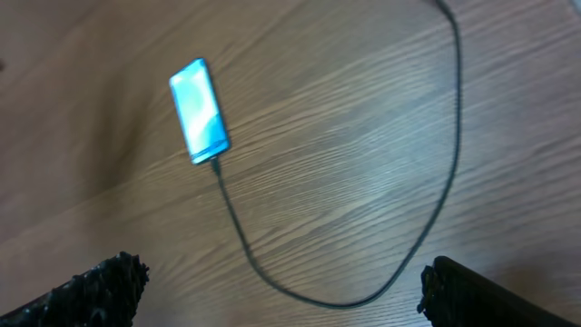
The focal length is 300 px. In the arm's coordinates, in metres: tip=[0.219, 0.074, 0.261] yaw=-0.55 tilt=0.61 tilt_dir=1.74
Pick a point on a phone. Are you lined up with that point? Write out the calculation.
Phone: at (191, 83)
Where the gripper would land if lowered straight down: (386, 197)
Error right in the picture ~ -0.298 m
Error up in the picture ~ 0.167 m
Picture right, in the arm's axes = (cos(yaw), sin(yaw)) = (cos(-0.55), sin(-0.55)) = (0.853, -0.523)
Picture up, in the arm's axes = (-sin(yaw), cos(yaw)) = (0.523, 0.853)
Move = error right * picture right + error up * picture up = -0.298 * (0.853, -0.523) + 0.167 * (0.523, 0.853) = (-0.167, 0.298) m
New position = tip + move = (0.219, 0.074) + (-0.167, 0.298) = (0.052, 0.372) m
Distance to move = sqrt((-0.167)**2 + 0.298**2) = 0.342 m
Lined up (within 0.02 m)? 0.342 >= 0.02, so no
